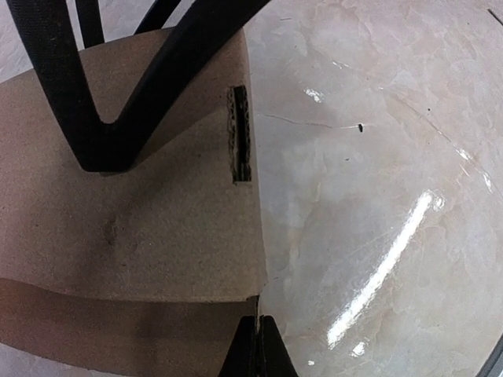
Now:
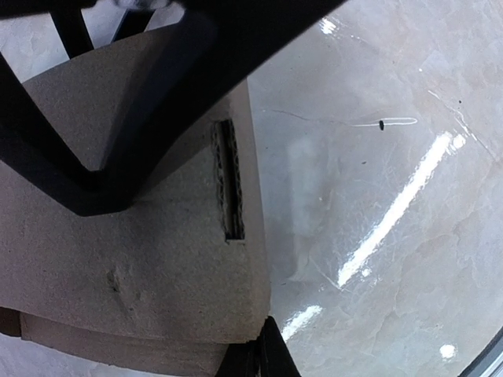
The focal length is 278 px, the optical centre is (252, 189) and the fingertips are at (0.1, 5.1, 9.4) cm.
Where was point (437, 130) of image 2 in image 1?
[410, 132]
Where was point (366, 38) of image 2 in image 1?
[343, 61]
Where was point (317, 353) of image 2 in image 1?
[313, 360]
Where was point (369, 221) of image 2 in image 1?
[357, 213]
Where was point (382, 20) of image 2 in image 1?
[356, 48]
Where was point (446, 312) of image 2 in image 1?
[446, 309]
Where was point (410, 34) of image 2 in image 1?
[380, 57]
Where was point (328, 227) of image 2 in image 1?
[317, 218]
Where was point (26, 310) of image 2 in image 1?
[4, 274]
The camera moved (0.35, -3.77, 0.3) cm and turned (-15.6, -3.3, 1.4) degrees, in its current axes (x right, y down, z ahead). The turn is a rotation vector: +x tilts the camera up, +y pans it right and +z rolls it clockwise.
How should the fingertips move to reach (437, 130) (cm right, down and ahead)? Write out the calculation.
In image 1: (410, 132)
Lens distortion: significant, but it mostly cancels in the depth
With the camera's turn undone = (410, 132) rotated by (15.6, 3.3, -1.4) degrees = (448, 37)
Parallax in y = 37 - 130 = -93 px
Pixels from centre = 37 - 189 = -152 px
Depth = (focal length * move down - pixels from centre * move ahead) / parallax = (278 * (-3.77) - (-152) * 0.3) / (-93) = (-1048.06 - (-45.6)) / (-93) = -1002.46 / (-93) = 10.8 cm
Right of the camera ≈ 8.6 cm
Down from the camera ≈ -2.7 cm
From the fingertips = (right, down, depth) - fingertips = (8.6, -2.7, 10.8) - (0.1, 5.1, 9.4) = (8.5, -7.8, 1.4) cm
Between the fingers? no
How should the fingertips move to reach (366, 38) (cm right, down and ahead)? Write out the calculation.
In image 1: (343, 61)
Lens distortion: significant, but it mostly cancels in the depth
With the camera's turn undone = (343, 61) rotated by (15.6, 3.3, -1.4) degrees = (376, -55)
Parallax in y = -55 - 38 = -93 px
Pixels from centre = -55 - 189 = -244 px
Depth = (focal length * move down - pixels from centre * move ahead) / parallax = (278 * (-3.77) - (-244) * 0.3) / (-93) = (-1048.06 - (-73.2)) / (-93) = -974.86 / (-93) = 10.5 cm
Right of the camera ≈ 5.1 cm
Down from the camera ≈ -6.8 cm
From the fingertips = (right, down, depth) - fingertips = (5.1, -6.8, 10.5) - (0.1, 5.1, 9.4) = (5.0, -11.9, 1.1) cm
Between the fingers? no
